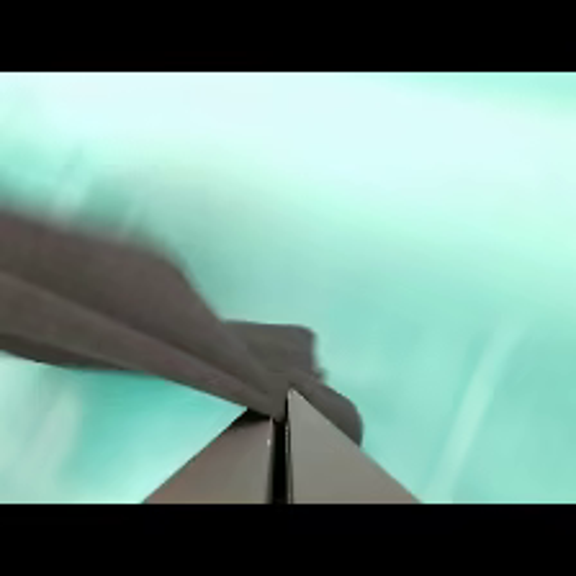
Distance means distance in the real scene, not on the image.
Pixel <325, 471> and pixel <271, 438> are 1.9 cm apart.
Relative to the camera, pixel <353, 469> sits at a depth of 11.8 cm.
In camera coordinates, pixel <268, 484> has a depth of 11.6 cm.
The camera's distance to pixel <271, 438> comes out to 13.4 cm.
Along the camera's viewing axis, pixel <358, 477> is 11.5 cm out.
